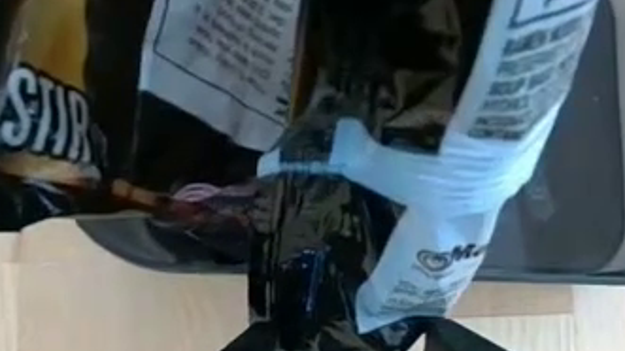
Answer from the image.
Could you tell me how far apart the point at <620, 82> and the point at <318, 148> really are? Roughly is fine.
Around 0.20 m.

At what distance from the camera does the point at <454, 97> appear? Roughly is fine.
Around 0.07 m.

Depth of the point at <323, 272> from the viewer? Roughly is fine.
Around 0.10 m.

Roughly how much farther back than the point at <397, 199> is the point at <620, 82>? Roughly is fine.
Around 0.16 m.

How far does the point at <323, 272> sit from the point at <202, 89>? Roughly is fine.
Around 0.04 m.

